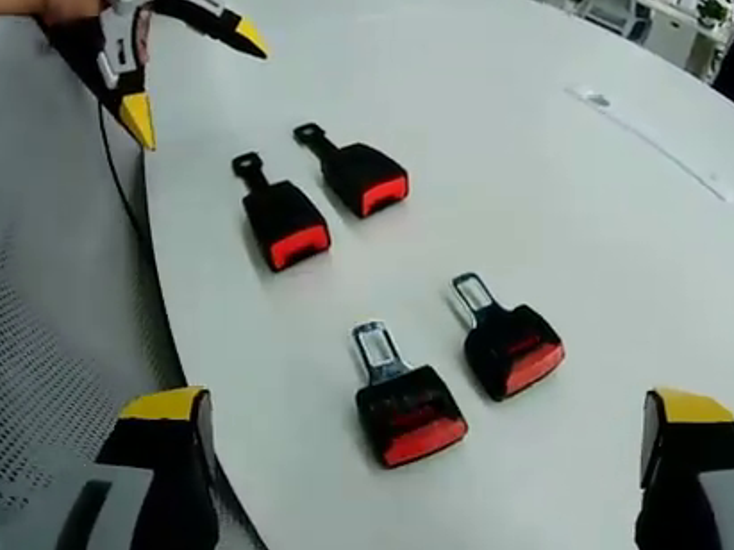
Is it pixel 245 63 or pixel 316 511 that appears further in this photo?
pixel 245 63

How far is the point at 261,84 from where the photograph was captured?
1.551 ft

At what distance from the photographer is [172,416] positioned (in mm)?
89

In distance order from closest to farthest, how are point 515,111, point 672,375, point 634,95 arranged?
point 672,375 → point 515,111 → point 634,95

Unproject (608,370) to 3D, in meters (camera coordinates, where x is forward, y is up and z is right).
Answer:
(0.220, -0.071, 0.164)

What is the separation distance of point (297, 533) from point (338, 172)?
262 mm

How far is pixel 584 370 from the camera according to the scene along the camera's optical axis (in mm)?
221

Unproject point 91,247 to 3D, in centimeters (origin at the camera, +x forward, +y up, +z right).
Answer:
(27.2, 1.7, -24.7)

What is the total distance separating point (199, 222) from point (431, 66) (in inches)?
16.65

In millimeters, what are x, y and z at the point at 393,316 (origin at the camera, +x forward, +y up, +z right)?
(250, -28, 17)

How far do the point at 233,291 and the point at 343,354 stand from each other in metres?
0.093

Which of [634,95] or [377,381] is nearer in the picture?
[377,381]

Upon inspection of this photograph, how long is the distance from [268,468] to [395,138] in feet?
1.087

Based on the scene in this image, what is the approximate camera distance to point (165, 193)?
0.329 m

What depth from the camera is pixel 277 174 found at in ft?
1.127

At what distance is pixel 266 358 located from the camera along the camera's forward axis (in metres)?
0.231

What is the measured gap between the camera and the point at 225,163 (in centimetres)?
35.6

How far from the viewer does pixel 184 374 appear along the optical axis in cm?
22.2

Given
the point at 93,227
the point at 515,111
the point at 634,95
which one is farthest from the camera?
the point at 634,95

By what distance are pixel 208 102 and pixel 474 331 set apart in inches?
17.67

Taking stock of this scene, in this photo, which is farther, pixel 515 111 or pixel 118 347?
pixel 515 111

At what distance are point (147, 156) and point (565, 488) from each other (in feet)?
1.608

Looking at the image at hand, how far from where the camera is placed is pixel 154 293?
266 mm
